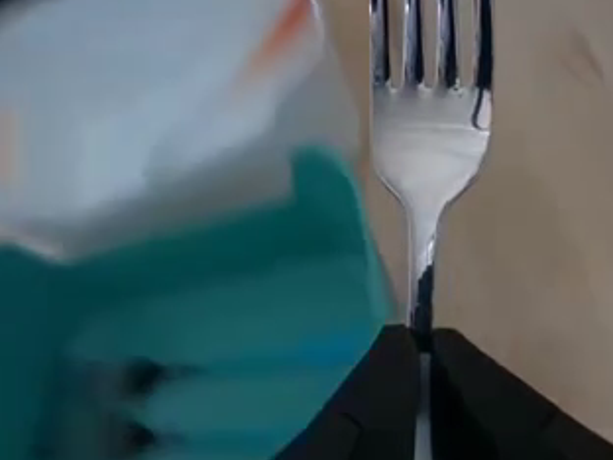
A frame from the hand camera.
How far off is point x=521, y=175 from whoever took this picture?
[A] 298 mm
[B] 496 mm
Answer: [A] 298 mm
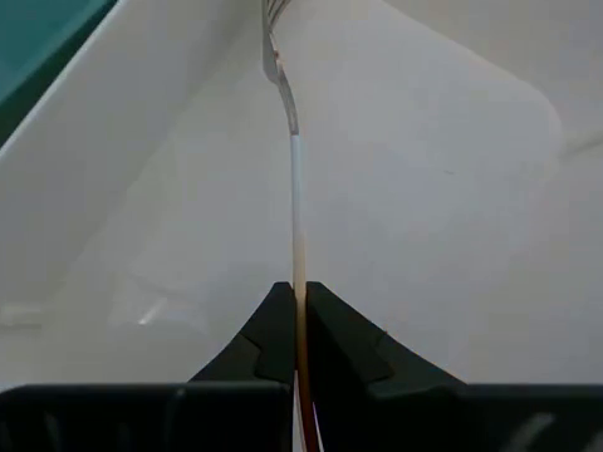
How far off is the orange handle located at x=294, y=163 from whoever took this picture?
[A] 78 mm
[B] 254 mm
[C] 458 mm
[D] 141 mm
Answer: [D] 141 mm
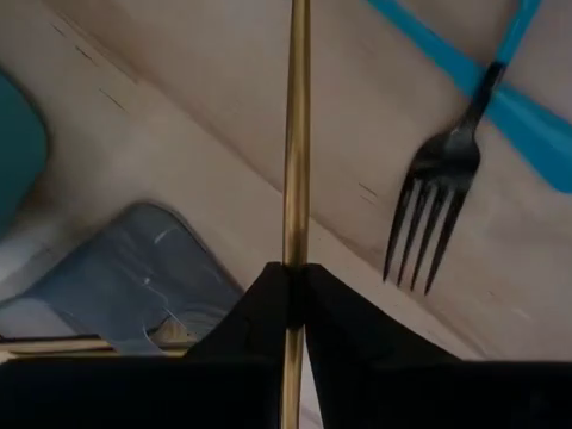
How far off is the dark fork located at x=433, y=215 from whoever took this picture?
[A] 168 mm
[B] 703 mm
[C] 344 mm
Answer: [A] 168 mm
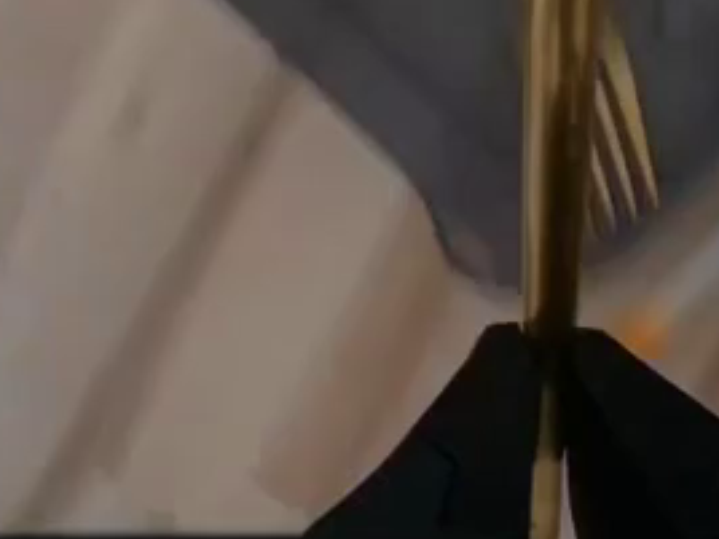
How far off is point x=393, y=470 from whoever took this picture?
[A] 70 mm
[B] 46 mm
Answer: [A] 70 mm
